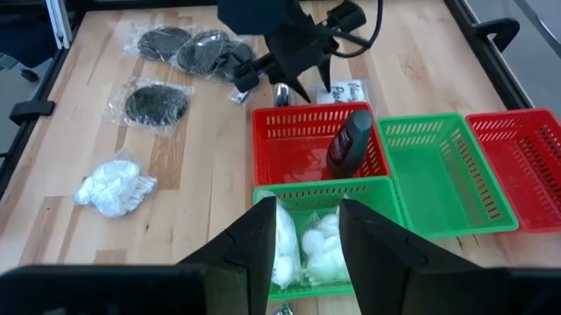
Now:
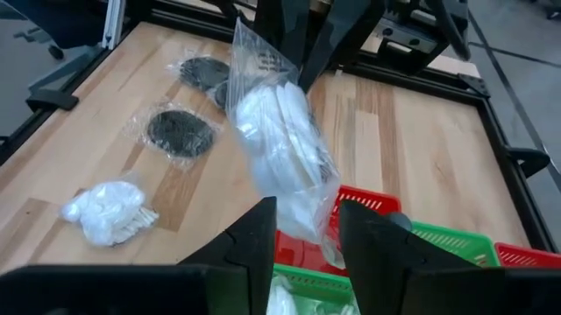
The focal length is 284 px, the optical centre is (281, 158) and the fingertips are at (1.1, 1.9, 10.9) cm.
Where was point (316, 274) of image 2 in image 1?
[311, 184]
